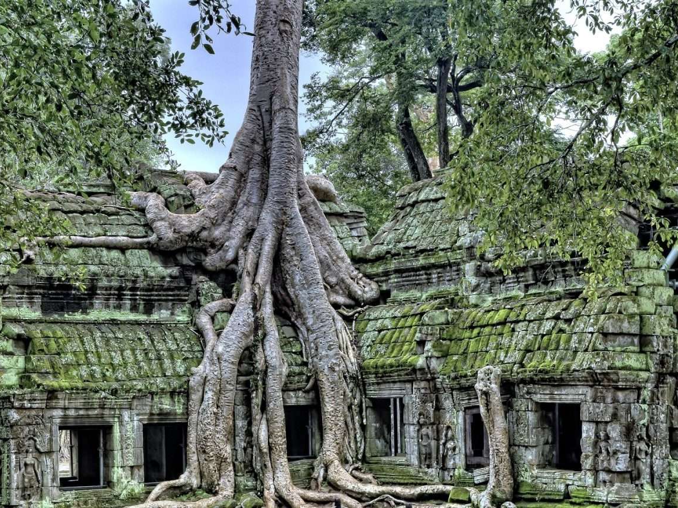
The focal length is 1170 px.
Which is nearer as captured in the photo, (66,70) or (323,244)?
(66,70)

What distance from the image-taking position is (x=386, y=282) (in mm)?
18575

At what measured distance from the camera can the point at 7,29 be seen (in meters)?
9.83

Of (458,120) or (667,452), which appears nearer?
(667,452)

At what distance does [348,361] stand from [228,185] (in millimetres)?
3414

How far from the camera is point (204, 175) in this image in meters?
19.5

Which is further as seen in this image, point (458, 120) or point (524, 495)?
point (458, 120)

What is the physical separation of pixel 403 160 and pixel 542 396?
17.1m

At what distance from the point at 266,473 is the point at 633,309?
18.2 feet

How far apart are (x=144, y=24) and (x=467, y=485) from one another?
769 cm

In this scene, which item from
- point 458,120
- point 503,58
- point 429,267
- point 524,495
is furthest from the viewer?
point 458,120

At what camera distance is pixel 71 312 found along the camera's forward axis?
16.7 m

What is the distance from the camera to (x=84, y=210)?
57.9 feet

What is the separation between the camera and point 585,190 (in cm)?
1235

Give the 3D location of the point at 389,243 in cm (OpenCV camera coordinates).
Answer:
(82, -17, 1878)

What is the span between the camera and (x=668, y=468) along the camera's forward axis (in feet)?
45.6

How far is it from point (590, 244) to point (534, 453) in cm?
329

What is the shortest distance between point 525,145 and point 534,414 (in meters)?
4.11

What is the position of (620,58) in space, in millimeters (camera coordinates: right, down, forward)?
(2661, -1854, 11063)

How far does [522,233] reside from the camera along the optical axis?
12538mm

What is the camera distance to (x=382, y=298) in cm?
1872

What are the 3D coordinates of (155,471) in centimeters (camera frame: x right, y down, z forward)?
(-261, 308, 1651)

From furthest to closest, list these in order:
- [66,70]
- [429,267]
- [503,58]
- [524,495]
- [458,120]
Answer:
[458,120], [429,267], [524,495], [503,58], [66,70]
